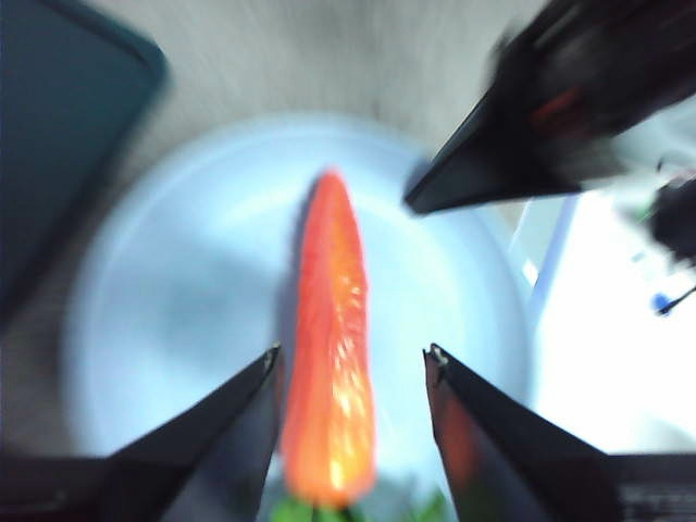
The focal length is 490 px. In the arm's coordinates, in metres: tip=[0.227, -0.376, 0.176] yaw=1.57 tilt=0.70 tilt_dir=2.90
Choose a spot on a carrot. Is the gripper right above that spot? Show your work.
Carrot: pixel (327, 443)
Spot straight below the gripper: (316, 386)
Gap right in the image ≈ 0.005 m
Gap up in the image ≈ -0.024 m
Image right, in the arm's axes = (cos(yaw), sin(yaw)) = (cos(1.57), sin(1.57)) = (0.001, 1.000)
Image up, in the arm's axes = (-sin(yaw), cos(yaw)) = (-1.000, 0.001)
Move = gap right * image right + gap up * image up = 0.005 * (0.001, 1.000) + (-0.024) * (-1.000, 0.001) = (0.024, 0.005) m
Goal = tip + move = (0.227, -0.376) + (0.024, 0.005) = (0.251, -0.371) m
Length of the move = sqrt(0.024^2 + 0.005^2) = 0.025 m
Lined up (within 0.02 m)? 0.025 >= 0.02, so no
